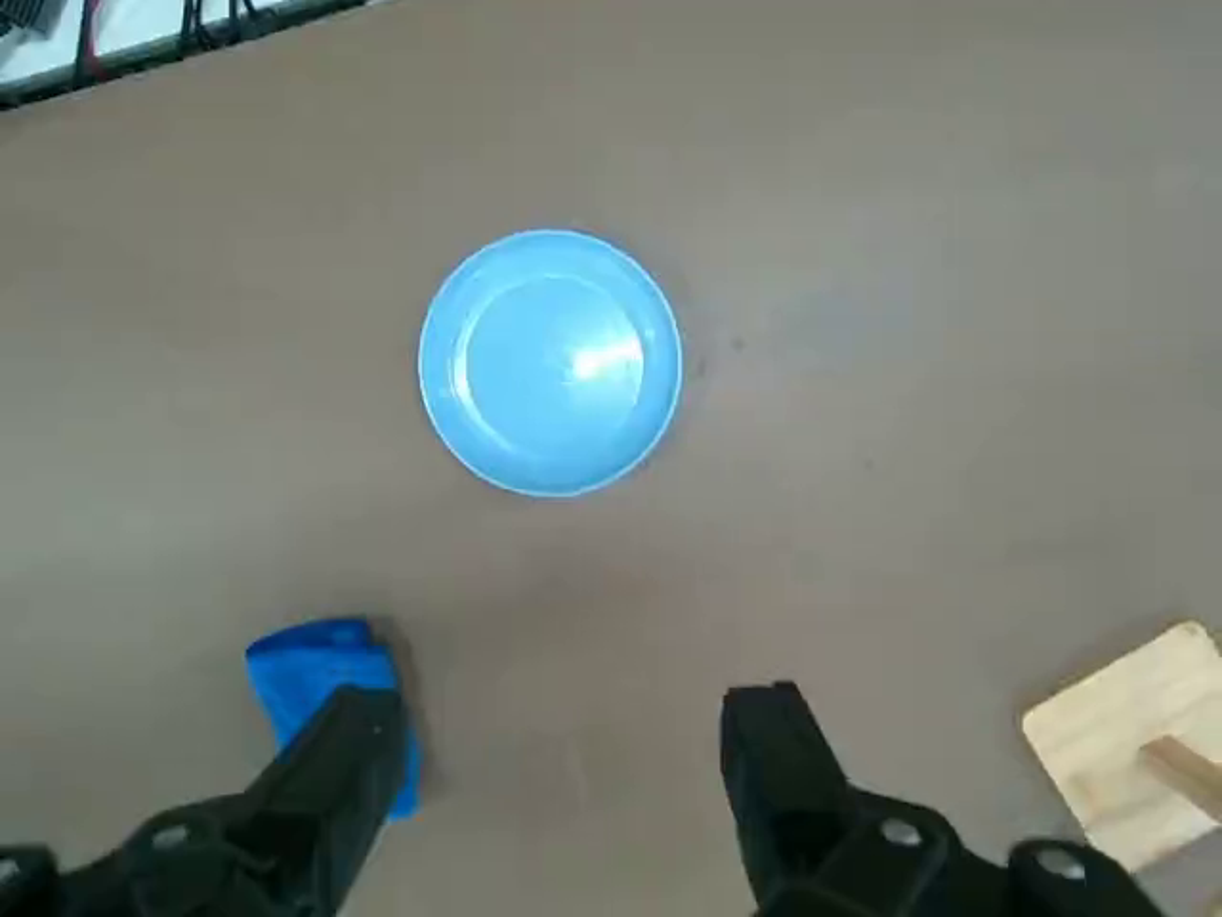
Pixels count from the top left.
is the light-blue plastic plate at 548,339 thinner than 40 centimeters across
Yes.
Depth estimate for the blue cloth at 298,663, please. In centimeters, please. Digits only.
55.2
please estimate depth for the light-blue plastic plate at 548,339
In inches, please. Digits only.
22.3
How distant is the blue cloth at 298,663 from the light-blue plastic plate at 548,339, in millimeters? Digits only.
309
